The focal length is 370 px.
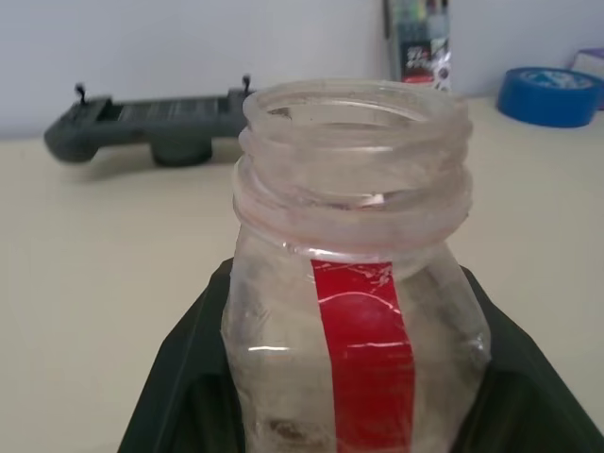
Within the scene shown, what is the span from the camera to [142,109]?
1.207 feet

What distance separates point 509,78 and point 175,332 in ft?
1.851

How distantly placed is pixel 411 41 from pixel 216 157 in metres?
0.266

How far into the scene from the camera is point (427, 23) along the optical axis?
0.439 metres

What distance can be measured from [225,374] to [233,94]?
14.31 inches

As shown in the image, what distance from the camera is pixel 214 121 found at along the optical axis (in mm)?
345

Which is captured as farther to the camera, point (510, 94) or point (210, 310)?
point (510, 94)

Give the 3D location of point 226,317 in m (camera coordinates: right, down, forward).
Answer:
(-0.014, 0.016, 0.068)

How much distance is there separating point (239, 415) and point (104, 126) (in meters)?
0.335

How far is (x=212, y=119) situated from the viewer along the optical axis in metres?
0.346

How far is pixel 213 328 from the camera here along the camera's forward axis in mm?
66

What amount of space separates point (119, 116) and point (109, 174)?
0.058 m

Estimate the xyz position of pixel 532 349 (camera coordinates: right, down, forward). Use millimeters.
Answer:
(42, 22, 67)

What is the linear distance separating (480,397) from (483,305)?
17mm

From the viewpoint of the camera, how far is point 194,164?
385mm

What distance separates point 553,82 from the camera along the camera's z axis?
1.589 ft

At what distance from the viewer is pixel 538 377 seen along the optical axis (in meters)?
0.062

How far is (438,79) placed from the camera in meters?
0.446

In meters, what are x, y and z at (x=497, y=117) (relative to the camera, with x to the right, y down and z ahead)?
(0.262, -0.149, 0.497)
